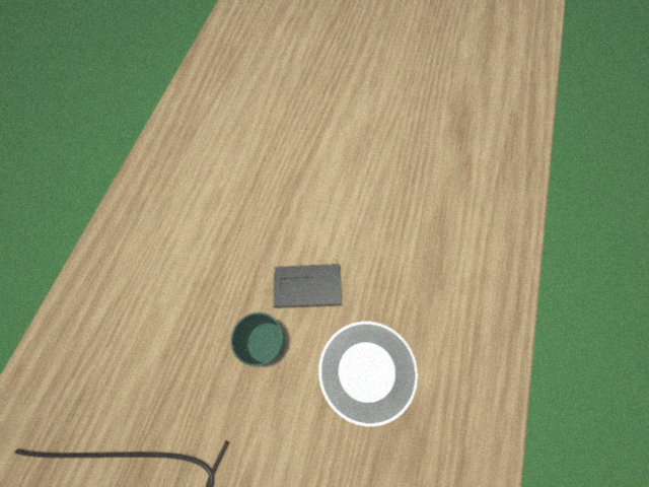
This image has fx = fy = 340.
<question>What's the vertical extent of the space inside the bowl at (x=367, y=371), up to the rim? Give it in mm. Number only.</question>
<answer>29</answer>
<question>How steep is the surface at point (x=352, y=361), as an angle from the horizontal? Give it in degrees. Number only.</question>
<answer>0</answer>
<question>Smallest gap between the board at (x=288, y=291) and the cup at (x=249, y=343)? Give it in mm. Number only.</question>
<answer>16</answer>
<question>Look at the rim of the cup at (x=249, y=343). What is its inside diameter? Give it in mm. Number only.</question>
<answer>54</answer>
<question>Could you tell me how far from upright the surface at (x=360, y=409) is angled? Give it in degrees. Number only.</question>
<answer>37</answer>
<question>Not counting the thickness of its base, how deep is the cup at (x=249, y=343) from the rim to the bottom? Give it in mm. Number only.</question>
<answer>46</answer>
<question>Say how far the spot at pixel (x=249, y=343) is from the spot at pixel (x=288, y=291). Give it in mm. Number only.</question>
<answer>78</answer>
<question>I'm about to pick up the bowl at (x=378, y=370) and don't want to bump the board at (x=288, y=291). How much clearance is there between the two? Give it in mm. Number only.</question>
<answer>38</answer>
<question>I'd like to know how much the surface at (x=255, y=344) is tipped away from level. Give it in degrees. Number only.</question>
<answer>0</answer>
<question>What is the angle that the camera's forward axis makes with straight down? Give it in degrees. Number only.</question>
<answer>22</answer>
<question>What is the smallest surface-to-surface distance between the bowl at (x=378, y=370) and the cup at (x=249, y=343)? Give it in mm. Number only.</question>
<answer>44</answer>
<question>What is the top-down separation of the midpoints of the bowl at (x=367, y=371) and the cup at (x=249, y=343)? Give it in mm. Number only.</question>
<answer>125</answer>
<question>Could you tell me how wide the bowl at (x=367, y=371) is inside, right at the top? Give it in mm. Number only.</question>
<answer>101</answer>
